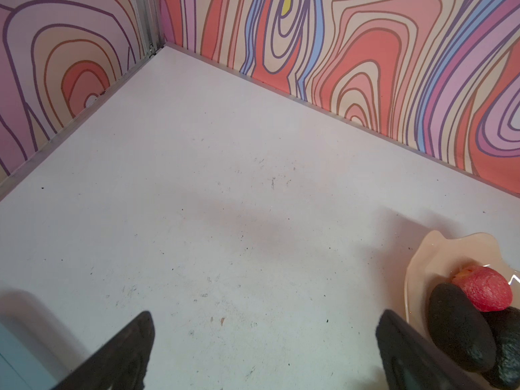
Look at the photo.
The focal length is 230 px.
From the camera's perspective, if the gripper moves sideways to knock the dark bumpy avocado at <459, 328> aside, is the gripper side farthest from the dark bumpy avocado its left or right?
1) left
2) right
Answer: 1
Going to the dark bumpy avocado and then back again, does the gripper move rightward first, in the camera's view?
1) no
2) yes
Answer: 2
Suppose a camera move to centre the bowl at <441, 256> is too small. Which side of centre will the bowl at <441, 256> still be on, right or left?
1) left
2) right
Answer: 2
